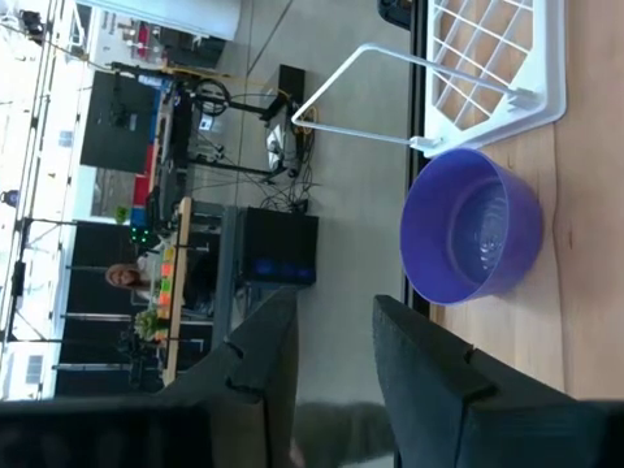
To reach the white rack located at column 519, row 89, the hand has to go right.
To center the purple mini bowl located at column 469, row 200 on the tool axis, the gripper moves 13.4 cm right and 3.7 cm down.
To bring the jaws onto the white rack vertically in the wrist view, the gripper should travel 5.4 cm up.
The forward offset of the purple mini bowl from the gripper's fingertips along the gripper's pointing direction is 25.0 cm.
